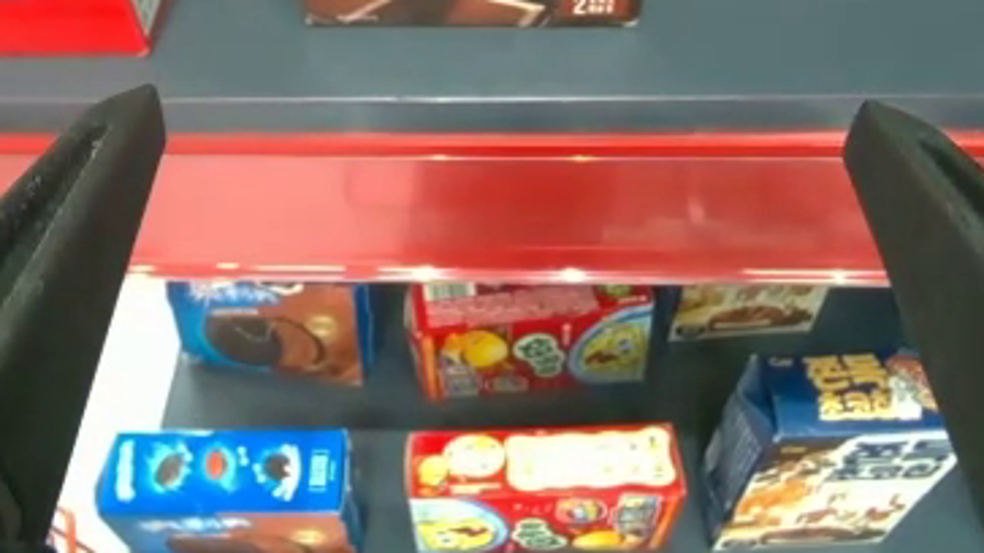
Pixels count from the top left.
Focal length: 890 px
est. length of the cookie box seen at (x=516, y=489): 14.7 cm
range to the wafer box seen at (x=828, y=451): 43.5 cm
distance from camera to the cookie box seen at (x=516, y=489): 47.8 cm
